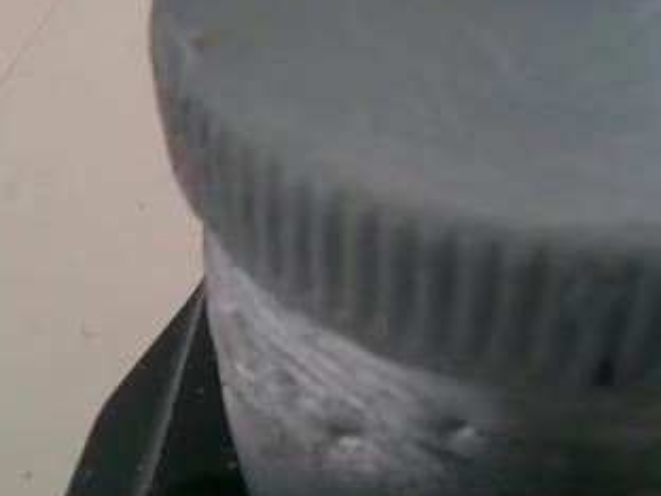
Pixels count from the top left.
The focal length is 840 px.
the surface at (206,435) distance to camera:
66 mm.
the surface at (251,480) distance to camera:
64 mm.
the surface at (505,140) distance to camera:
50 mm.
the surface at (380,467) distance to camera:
57 mm.
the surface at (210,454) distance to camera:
65 mm.
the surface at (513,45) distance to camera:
56 mm.
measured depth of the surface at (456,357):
53 mm.
